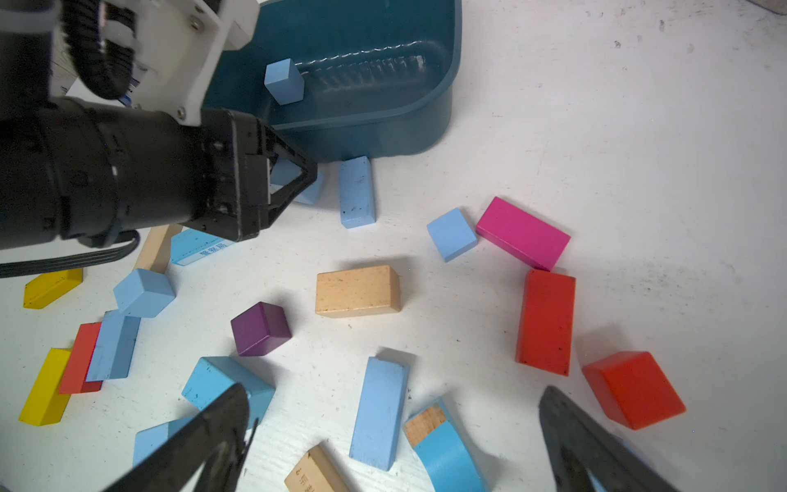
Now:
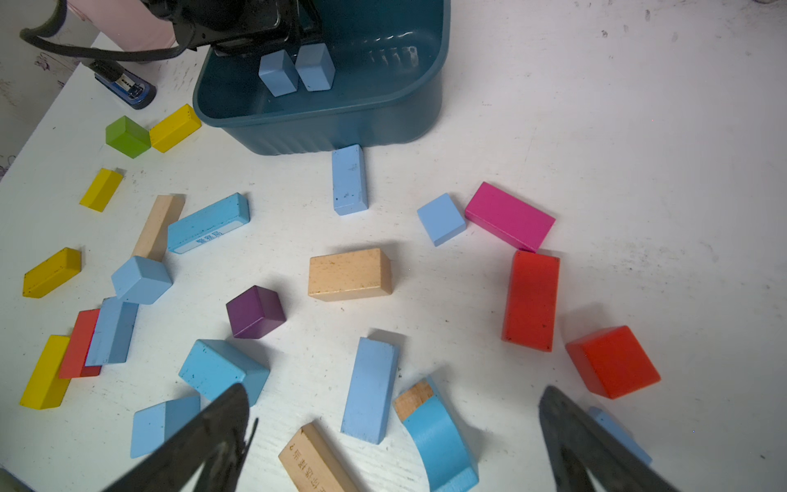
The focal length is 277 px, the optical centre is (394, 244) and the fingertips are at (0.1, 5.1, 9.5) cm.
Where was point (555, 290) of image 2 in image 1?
[571, 311]
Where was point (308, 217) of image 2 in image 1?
[314, 229]
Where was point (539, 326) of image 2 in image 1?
[555, 349]
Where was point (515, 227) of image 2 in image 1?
[528, 244]
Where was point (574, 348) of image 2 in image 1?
[592, 373]
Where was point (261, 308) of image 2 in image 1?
[267, 325]
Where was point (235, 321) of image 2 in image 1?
[240, 338]
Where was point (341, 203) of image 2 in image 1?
[348, 216]
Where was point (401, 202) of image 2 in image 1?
[410, 215]
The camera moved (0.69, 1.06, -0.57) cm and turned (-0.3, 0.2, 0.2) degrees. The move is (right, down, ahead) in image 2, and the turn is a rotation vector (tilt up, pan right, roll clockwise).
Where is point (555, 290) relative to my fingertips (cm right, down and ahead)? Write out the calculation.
Match in image 1: (571, 311)
Lens distortion: small, but non-square pixels can throw off triangulation
Depth by eye: about 18.9 cm
Right of the camera = (x - centre x) * depth / focal length = (555 - 394) * 18.9 / 277 = 11.0 cm
Down from the camera = (y - centre y) * depth / focal length = (290 - 244) * 18.9 / 277 = 3.1 cm
Offset = (right, down, depth) - fingertips = (11.0, 3.1, 18.9) - (0.1, 5.1, 9.5) = (10.9, -2.0, 9.4) cm
Is that point where the fingertips would close? no
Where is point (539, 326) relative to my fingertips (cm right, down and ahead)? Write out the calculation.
Match in image 1: (555, 349)
Lens distortion: small, but non-square pixels can throw off triangulation
Depth by eye: about 18.4 cm
Right of the camera: about 9.7 cm
Down from the camera: about 5.1 cm
Offset = (right, down, depth) - fingertips = (9.7, 5.1, 18.4) - (0.1, 5.1, 9.5) = (9.6, 0.0, 8.9) cm
Is that point where the fingertips would close? no
